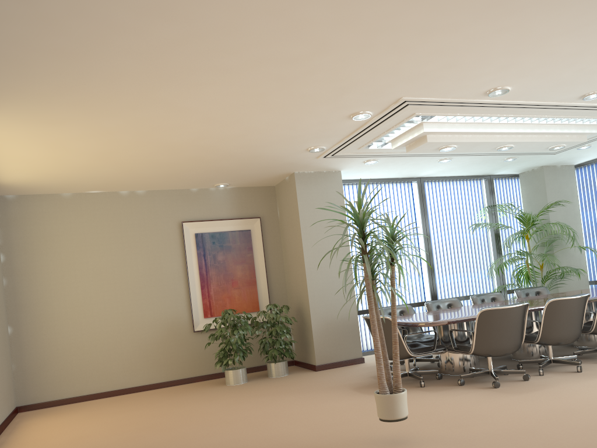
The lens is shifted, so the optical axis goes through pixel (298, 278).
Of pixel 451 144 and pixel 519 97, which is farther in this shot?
pixel 451 144

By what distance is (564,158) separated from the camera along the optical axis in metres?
9.22

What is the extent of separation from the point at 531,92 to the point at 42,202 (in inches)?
256

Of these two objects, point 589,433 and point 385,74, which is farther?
point 385,74

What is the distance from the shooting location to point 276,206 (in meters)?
8.68

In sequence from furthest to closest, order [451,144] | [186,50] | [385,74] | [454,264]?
[454,264]
[451,144]
[385,74]
[186,50]

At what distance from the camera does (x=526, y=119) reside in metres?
6.49

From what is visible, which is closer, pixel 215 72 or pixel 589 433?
pixel 589 433

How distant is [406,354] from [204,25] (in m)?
4.01

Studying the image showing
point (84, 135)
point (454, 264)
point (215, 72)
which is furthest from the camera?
point (454, 264)

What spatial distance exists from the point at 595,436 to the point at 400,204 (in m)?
6.24

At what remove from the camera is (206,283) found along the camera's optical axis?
814 cm

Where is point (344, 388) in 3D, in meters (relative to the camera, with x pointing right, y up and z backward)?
(0.57, -1.34, -6.29)

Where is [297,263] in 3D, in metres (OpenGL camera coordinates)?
(-0.02, 0.24, -8.09)

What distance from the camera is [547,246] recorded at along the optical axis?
898 centimetres

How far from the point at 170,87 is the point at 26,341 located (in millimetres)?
4750

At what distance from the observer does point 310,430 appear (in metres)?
4.60

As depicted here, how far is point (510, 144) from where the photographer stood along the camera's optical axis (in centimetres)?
685

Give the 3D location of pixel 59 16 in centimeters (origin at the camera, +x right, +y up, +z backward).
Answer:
(-142, 156, -305)

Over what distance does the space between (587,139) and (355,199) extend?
145 inches

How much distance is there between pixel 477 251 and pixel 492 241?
1.21 feet

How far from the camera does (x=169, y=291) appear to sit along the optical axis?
797cm

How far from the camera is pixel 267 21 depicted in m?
3.37
